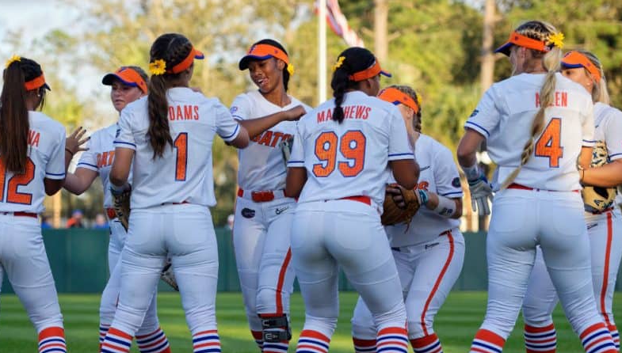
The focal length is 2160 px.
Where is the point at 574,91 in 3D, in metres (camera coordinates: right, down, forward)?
(1.55, -0.50, 12.79)

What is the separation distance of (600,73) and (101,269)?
115ft

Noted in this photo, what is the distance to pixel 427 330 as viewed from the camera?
1440cm

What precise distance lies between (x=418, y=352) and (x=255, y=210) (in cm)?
162

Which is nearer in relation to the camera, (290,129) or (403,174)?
(403,174)

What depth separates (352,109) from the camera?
12432mm

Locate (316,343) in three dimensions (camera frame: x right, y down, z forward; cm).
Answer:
(3, 97, 1265)

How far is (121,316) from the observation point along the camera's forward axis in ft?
42.2

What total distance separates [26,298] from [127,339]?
0.78 meters

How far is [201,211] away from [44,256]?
1.17m

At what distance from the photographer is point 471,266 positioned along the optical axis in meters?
50.9

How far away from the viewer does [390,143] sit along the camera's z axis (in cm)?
1245

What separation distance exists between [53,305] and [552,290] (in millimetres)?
3538

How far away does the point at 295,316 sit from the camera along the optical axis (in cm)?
3410

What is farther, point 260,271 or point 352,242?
point 260,271

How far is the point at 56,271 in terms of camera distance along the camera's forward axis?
4885 cm

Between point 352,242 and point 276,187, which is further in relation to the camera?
point 276,187

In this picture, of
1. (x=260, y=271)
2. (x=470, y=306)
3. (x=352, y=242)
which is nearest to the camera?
(x=352, y=242)

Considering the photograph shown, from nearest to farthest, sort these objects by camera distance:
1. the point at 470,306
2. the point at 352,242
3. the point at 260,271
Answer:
the point at 352,242, the point at 260,271, the point at 470,306

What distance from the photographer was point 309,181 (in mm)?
12548

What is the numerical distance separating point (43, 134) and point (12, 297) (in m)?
34.4

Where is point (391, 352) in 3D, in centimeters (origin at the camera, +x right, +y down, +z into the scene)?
(46, 102, 1250)

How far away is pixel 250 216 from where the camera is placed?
15240 millimetres
